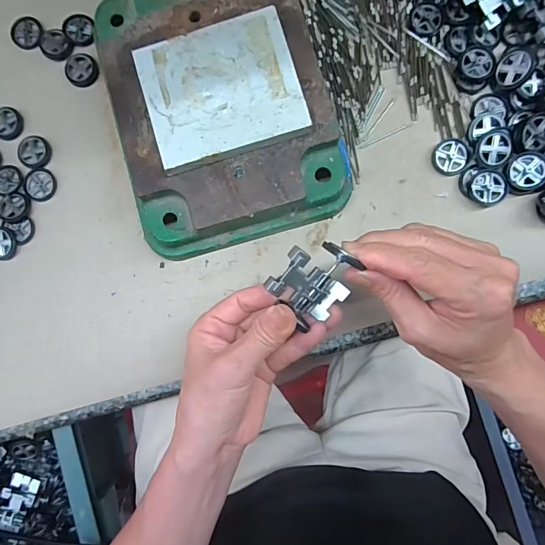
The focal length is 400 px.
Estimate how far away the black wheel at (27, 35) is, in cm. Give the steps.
Edge pixels: (27, 16), (27, 50)
Actual size ≈ 3.0 cm
Size in pixels = 50 - 16 = 34 px
Depth = focal length * actual size / size in pixels = 400 * 3.0 / 34 = 35.3 cm
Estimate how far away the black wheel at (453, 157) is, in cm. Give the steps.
Edge pixels: (431, 157), (471, 157)
Actual size ≈ 3.2 cm
Size in pixels = 471 - 431 = 40 px
Depth = focal length * actual size / size in pixels = 400 * 3.2 / 40 = 32.0 cm
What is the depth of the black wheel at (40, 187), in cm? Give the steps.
Edge pixels: (40, 168), (40, 202)
Actual size ≈ 2.8 cm
Size in pixels = 202 - 168 = 34 px
Depth = focal length * actual size / size in pixels = 400 * 2.8 / 34 = 32.9 cm
